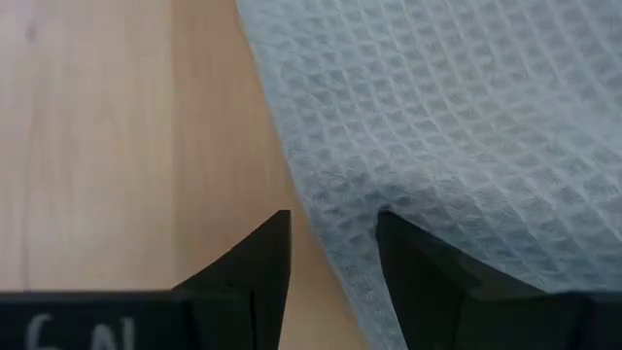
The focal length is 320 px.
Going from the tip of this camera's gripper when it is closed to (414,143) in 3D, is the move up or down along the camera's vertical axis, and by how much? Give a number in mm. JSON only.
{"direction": "up", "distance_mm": 30}

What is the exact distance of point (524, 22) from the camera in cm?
10.7

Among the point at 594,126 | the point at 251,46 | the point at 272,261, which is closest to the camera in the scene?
the point at 272,261

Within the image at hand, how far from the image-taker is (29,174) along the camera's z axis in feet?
0.443

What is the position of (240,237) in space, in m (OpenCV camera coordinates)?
(-0.028, 0.024, 0.123)

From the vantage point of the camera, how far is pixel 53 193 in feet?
0.438

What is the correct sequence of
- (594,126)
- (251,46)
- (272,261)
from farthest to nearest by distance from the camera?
1. (251,46)
2. (594,126)
3. (272,261)

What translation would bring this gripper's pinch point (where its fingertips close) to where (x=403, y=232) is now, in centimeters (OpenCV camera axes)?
(1.4, -0.3, -2.5)

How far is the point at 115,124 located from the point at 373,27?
0.369 ft

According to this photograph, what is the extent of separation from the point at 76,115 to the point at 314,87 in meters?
0.103

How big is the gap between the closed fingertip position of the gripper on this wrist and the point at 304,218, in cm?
1.6

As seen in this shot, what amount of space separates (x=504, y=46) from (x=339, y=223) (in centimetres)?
8.6

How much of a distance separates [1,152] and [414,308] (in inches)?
6.99

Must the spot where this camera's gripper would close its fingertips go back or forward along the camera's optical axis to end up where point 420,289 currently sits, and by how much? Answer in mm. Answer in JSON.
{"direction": "back", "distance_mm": 36}

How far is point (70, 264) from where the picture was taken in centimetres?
13.1

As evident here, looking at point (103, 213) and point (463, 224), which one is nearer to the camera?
point (463, 224)

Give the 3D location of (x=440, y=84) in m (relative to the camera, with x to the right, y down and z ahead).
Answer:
(0.047, -0.034, 0.114)

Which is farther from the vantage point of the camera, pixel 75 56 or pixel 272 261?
pixel 75 56

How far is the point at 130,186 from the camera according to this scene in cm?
13.0

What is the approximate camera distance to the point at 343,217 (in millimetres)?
115

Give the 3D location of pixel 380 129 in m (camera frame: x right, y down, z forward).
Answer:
(0.025, -0.017, 0.115)

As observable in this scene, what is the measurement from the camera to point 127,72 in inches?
5.18

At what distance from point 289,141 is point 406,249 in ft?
0.201

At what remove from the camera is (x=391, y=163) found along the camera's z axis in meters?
0.110

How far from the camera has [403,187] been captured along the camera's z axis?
0.108m

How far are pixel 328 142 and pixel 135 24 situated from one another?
0.319ft

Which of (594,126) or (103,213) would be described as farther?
(103,213)
